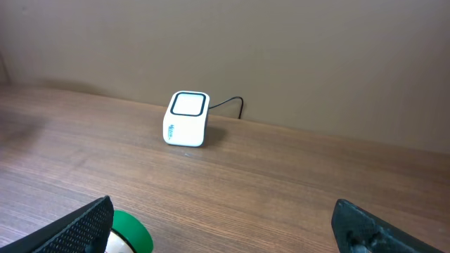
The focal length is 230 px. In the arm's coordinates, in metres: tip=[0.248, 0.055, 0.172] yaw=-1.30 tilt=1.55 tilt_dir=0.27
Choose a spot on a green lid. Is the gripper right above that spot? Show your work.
Green lid: at (129, 227)
Going straight down, the gripper lands: below the image
Gap right in the image ≈ -0.088 m
Gap up in the image ≈ 0.091 m
Image right, in the arm's axes = (cos(yaw), sin(yaw)) = (cos(-1.30), sin(-1.30)) = (0.267, -0.964)
Image up, in the arm's axes = (-sin(yaw), cos(yaw)) = (0.964, 0.267)
Move = gap right × image right + gap up × image up = -0.088 × (0.267, -0.964) + 0.091 × (0.964, 0.267) = (0.064, 0.109) m
Target = tip + move = (0.248, 0.055) + (0.064, 0.109) = (0.312, 0.164) m
Distance to move = √(0.064² + 0.109²) = 0.126 m
Lined up (within 0.02 m)? 0.126 ≥ 0.02, so no
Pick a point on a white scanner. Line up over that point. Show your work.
White scanner: at (185, 121)
Going straight down, the gripper lands: below the image
Gap right in the image ≈ -0.074 m
Gap up in the image ≈ 0.365 m
Image right, in the arm's axes = (cos(yaw), sin(yaw)) = (cos(-1.30), sin(-1.30)) = (0.267, -0.964)
Image up, in the arm's axes = (-sin(yaw), cos(yaw)) = (0.964, 0.267)
Move = gap right × image right + gap up × image up = -0.074 × (0.267, -0.964) + 0.365 × (0.964, 0.267) = (0.332, 0.169) m
Target = tip + move = (0.248, 0.055) + (0.332, 0.169) = (0.580, 0.224) m
Distance to move = √(0.332² + 0.169²) = 0.373 m
Lined up to begin with (within 0.02 m)? 0.373 ≥ 0.02, so no
